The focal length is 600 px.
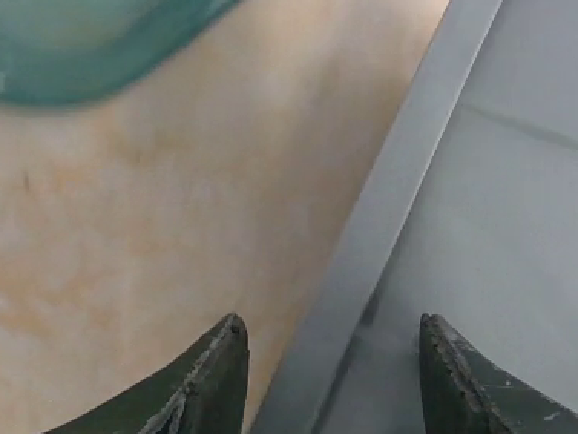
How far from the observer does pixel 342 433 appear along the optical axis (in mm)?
151

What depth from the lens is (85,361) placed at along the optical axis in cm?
31.0

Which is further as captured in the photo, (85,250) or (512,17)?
(85,250)

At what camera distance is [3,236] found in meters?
0.290

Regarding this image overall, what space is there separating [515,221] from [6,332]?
0.795 ft

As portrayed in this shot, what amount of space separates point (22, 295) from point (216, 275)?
0.102 metres

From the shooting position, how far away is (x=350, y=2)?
0.391m

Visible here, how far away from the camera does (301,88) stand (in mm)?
374

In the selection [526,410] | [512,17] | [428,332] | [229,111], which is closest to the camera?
[526,410]

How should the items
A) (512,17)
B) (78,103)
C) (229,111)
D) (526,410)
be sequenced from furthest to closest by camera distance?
(229,111), (78,103), (512,17), (526,410)

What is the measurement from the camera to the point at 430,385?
125 millimetres

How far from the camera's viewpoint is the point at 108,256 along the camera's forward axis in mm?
315

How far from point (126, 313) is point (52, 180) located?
0.077 meters

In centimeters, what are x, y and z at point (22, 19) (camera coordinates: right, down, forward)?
(-12.4, -9.2, 29.4)

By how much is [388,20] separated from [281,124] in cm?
11.3

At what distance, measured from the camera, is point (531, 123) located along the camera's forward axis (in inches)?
6.52

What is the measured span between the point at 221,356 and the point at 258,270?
0.246m

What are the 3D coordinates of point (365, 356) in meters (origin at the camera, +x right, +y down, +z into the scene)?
(0.020, 0.037, 0.155)

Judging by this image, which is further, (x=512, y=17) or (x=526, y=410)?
(x=512, y=17)

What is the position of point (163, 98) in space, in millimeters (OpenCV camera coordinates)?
(-66, -62, 329)

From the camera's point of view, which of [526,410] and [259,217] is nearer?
[526,410]

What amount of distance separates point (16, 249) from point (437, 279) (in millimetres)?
216

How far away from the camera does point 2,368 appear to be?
0.290 m
